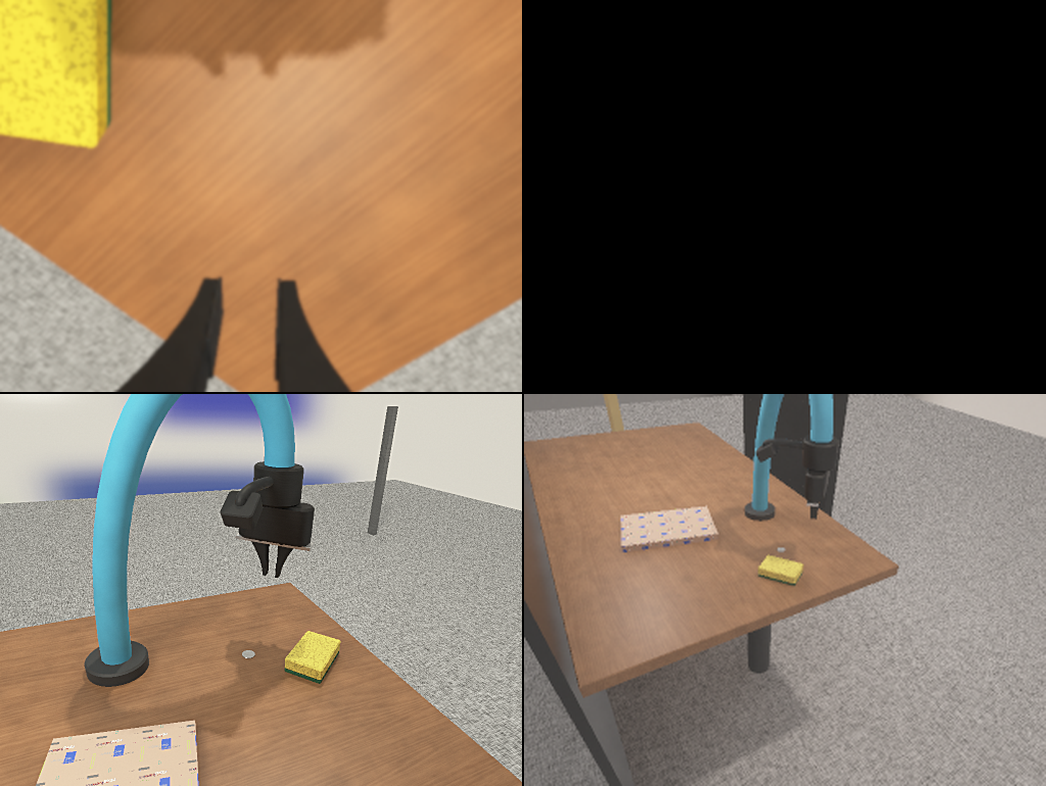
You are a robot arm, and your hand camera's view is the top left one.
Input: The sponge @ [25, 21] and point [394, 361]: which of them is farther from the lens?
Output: Point [394, 361]
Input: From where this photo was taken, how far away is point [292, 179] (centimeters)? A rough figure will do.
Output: 27 cm
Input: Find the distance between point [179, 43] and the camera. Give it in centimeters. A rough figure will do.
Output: 23 cm
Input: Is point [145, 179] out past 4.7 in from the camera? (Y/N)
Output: Y
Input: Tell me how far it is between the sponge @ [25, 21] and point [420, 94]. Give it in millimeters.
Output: 165 mm
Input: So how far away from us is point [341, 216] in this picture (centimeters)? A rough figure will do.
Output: 28 cm
